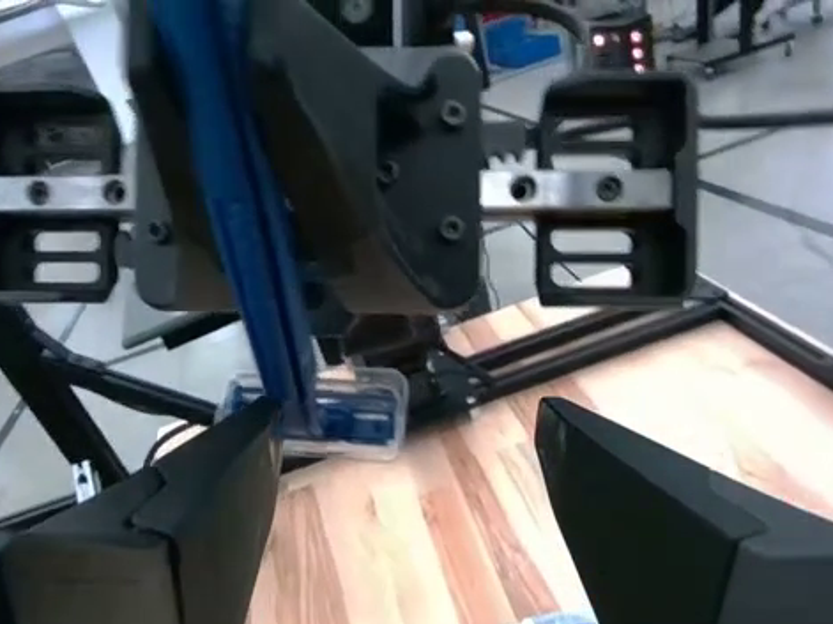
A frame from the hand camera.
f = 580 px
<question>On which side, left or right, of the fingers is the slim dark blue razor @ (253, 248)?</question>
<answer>Left.</answer>
